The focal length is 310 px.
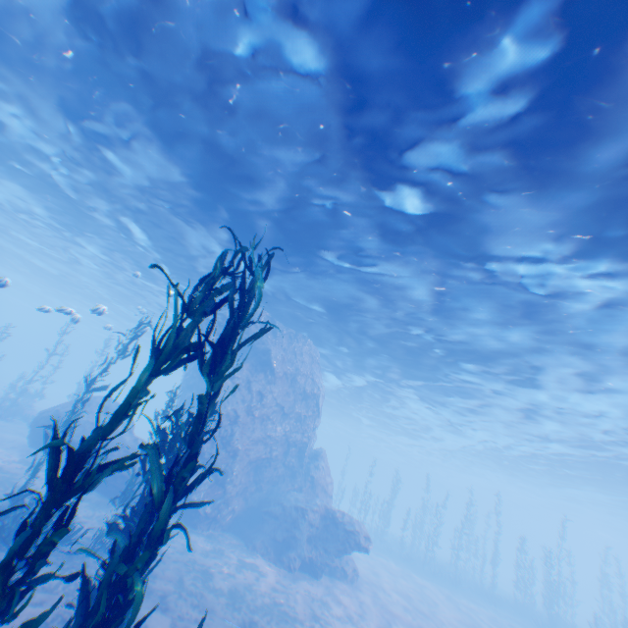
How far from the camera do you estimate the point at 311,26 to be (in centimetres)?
676

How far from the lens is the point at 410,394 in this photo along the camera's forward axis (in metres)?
27.2

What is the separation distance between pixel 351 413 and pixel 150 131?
1614 inches

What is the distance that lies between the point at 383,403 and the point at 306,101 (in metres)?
30.2

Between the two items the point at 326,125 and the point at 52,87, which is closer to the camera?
the point at 326,125

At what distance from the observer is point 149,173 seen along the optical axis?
13.2m

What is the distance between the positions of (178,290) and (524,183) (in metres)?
8.72

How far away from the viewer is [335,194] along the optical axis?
10609 millimetres

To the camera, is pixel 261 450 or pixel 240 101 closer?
pixel 240 101

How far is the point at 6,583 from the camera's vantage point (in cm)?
312

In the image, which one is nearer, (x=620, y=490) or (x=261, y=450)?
(x=261, y=450)

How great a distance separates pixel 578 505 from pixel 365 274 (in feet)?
181

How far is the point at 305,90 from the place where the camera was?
7.97 m

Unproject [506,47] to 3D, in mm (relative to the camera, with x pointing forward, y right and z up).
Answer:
(5957, 3658, 5054)

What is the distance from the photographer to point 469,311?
1366 centimetres

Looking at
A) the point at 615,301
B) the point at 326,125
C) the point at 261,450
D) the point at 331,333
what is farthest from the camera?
the point at 331,333

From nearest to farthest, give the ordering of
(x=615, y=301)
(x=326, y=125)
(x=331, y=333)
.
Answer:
(x=326, y=125), (x=615, y=301), (x=331, y=333)

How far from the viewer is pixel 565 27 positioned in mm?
5473

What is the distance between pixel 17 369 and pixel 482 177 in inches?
3626

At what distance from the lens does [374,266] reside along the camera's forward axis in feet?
43.5

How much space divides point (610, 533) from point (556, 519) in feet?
38.8

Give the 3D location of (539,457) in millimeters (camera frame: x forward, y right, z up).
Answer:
(30078, 21572, -13770)

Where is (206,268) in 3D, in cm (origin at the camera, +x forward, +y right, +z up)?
(1939, -664, 282)
